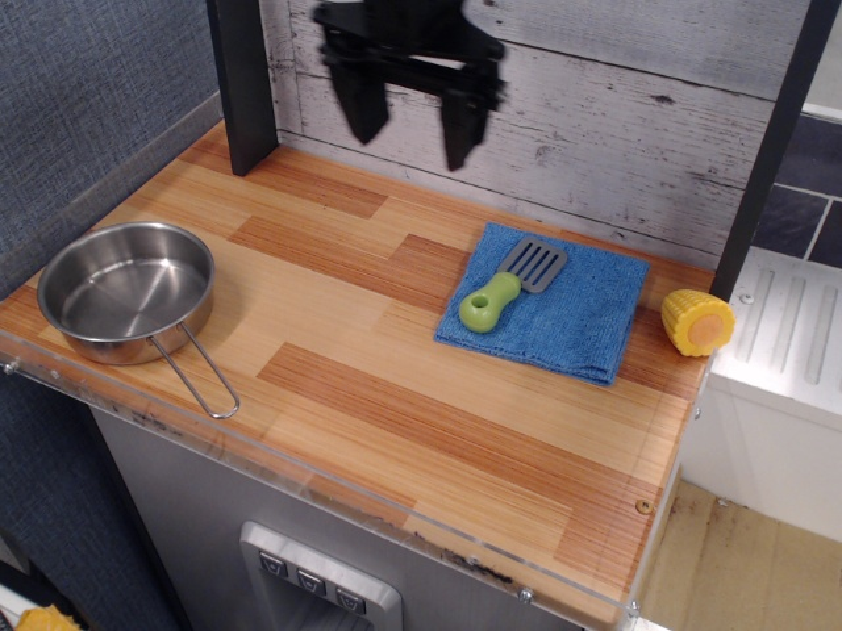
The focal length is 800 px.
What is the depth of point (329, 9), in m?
0.39
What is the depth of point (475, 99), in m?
0.37
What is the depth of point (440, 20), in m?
0.37
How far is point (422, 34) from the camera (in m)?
0.36
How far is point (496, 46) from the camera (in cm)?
35.1
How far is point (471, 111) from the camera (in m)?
0.37
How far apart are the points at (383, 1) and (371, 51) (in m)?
0.05
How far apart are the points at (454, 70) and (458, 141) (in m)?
0.03
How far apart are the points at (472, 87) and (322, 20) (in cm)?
8.2
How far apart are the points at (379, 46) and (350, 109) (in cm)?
4.9
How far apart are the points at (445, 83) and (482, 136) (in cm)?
4.2
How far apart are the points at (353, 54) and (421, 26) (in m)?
0.05
